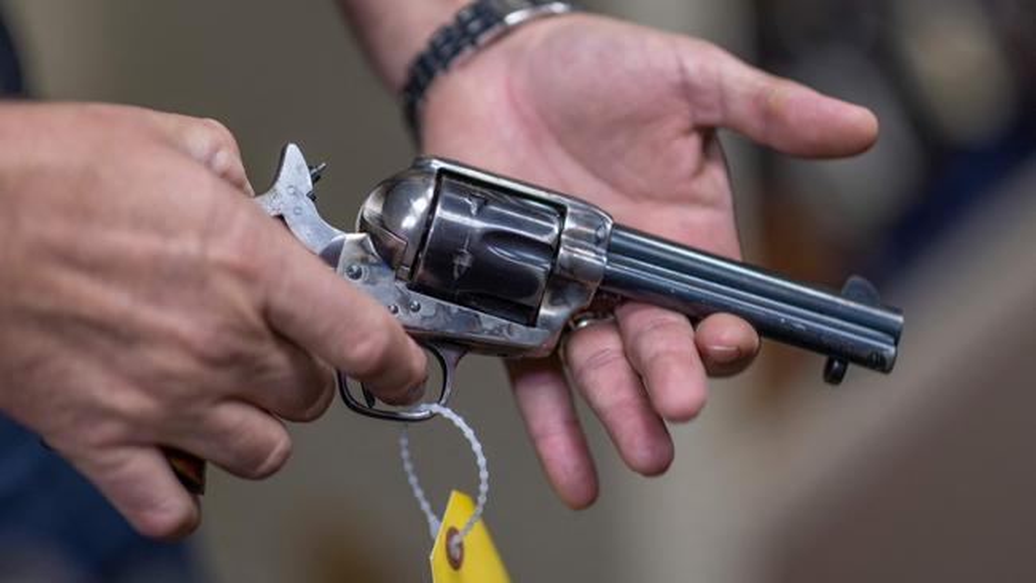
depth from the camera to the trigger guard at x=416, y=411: 66.1 centimeters.
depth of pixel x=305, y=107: 101.4 centimeters.
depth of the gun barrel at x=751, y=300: 69.5 centimeters.
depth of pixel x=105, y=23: 97.5 centimeters.
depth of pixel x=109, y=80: 98.2 centimeters.
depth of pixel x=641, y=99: 76.6 centimeters.
